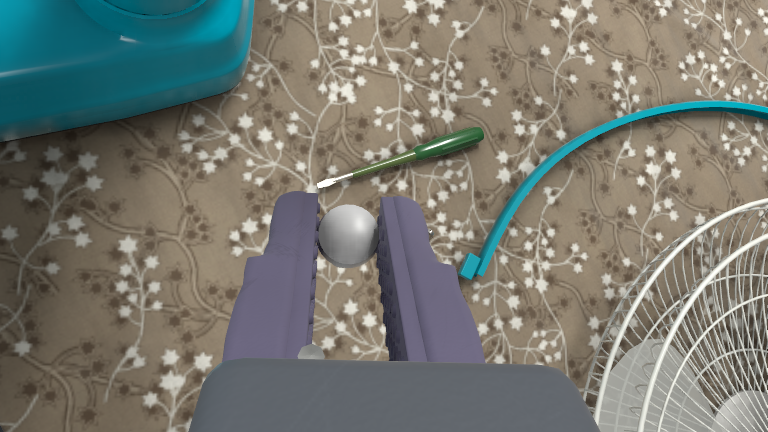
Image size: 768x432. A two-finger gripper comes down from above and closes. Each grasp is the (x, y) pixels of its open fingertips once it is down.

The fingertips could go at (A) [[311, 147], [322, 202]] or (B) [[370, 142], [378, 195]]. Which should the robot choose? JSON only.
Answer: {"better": "B", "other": "off_balance"}

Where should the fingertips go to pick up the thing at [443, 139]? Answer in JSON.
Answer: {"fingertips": [[395, 141], [408, 178]]}

